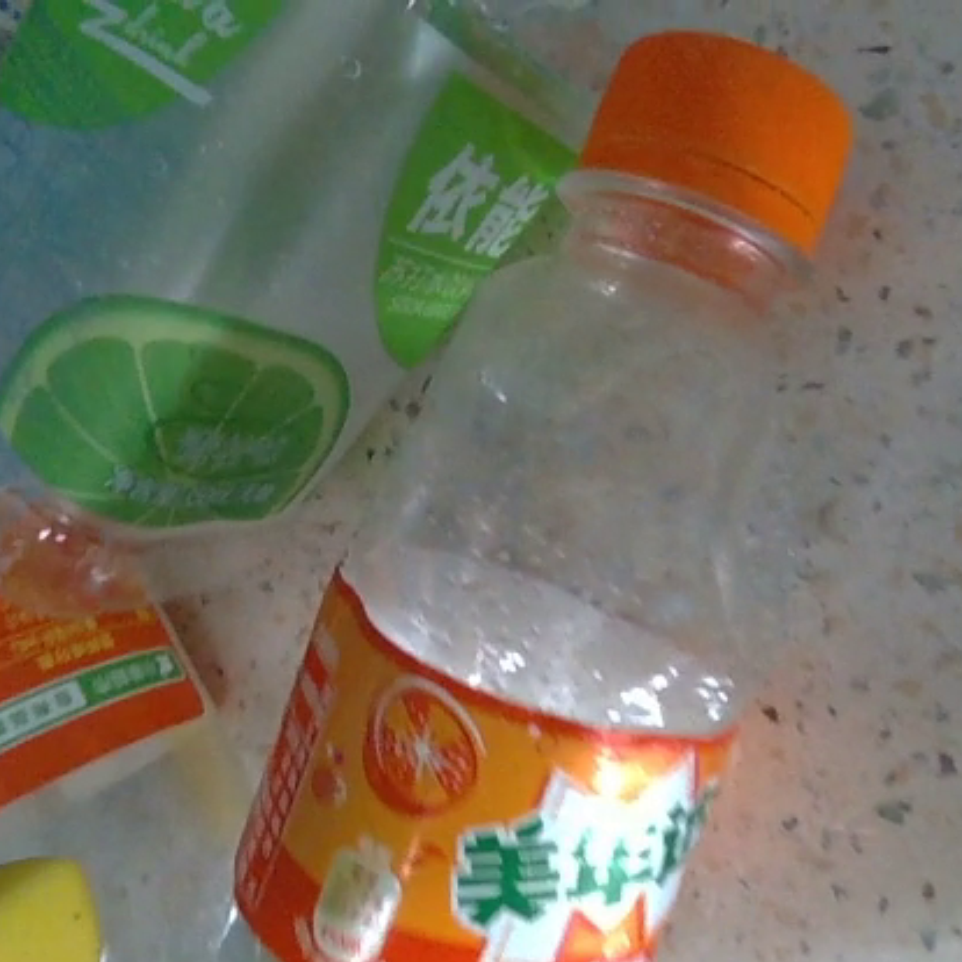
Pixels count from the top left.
end effector centering move for the orange-capped bottle at (551, 700) (centimeters)	right: 0.1 and up: 1.8
the orange-capped bottle at (551, 700) approach depth from the jaw tips (centimeters)	1.0
